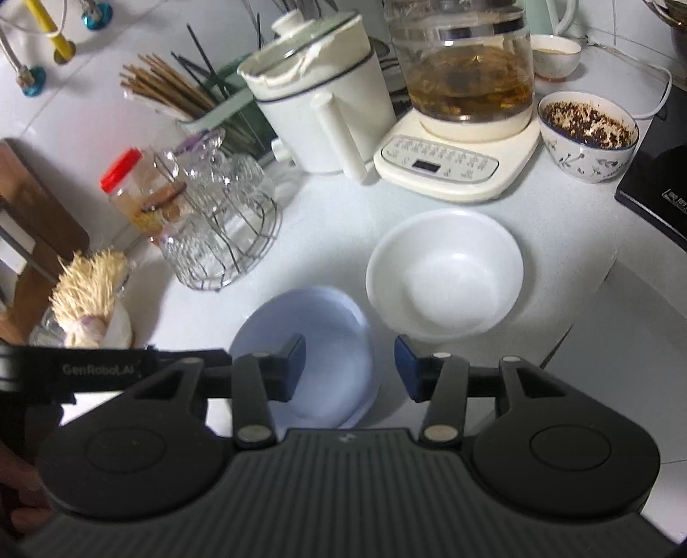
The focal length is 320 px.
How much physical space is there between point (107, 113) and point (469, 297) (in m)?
0.614

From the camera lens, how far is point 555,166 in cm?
29.6

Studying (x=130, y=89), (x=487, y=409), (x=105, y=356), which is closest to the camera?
(x=105, y=356)

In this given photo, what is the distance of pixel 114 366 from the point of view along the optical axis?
0.108 m

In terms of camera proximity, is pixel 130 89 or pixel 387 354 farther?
pixel 130 89

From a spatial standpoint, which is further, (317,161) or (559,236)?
(317,161)

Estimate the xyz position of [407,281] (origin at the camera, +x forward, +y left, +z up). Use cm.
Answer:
(28.0, -5.4, -1.6)

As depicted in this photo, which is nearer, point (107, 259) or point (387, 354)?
point (387, 354)

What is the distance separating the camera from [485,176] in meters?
0.279

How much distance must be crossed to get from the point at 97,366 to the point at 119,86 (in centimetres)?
52.8

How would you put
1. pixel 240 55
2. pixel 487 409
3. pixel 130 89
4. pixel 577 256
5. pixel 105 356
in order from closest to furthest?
pixel 105 356, pixel 487 409, pixel 577 256, pixel 130 89, pixel 240 55

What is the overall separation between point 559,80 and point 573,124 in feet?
0.622

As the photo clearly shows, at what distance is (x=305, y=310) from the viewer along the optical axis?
0.194m

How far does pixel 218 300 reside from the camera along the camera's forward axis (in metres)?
0.363

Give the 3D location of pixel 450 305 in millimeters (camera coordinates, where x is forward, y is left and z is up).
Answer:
(257, -87, -36)

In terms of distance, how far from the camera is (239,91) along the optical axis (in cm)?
41.1

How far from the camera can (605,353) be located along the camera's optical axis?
182 millimetres

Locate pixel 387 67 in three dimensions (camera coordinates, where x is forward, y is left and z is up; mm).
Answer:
(564, -84, 407)

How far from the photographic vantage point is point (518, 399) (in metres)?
0.063

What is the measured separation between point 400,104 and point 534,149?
0.221 m

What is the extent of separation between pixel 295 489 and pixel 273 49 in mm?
416

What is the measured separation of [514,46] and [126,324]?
56.6cm

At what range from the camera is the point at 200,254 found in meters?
0.333
